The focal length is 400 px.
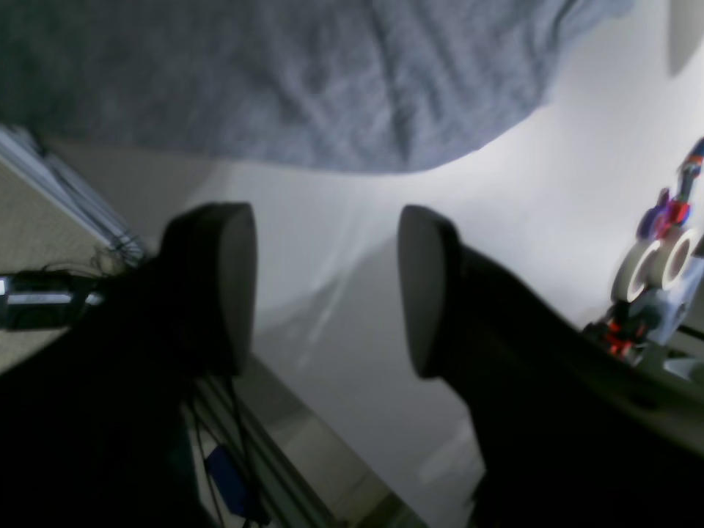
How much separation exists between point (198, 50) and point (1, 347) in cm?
98.1

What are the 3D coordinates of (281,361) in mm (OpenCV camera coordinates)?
(-48, 65, 266)

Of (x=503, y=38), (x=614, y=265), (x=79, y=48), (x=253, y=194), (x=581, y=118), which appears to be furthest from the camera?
(x=614, y=265)

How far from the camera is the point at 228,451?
2.494ft

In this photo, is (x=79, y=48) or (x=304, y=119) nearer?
(x=79, y=48)

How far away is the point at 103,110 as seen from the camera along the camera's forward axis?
147mm

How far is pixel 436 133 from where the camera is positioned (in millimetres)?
276

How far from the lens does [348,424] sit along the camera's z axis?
1.146ft

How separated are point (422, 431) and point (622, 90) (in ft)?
1.438

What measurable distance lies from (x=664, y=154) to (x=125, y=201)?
30.83 inches

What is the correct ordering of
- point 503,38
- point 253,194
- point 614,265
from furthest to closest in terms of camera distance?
point 614,265, point 503,38, point 253,194

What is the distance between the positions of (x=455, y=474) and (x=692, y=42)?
664 mm

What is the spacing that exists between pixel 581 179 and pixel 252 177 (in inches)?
16.65

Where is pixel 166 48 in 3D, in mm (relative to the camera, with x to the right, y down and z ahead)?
(-73, -85, 153)

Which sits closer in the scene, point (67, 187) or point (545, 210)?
point (67, 187)

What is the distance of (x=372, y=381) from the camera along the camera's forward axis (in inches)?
13.74

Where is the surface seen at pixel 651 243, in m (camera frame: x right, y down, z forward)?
(0.524, -0.037, 0.735)

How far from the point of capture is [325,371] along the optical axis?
0.990ft

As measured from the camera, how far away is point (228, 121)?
0.181 meters

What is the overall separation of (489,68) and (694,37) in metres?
0.473

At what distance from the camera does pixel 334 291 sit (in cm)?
27.4

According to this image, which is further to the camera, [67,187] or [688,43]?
[688,43]

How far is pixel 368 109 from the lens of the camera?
9.07 inches
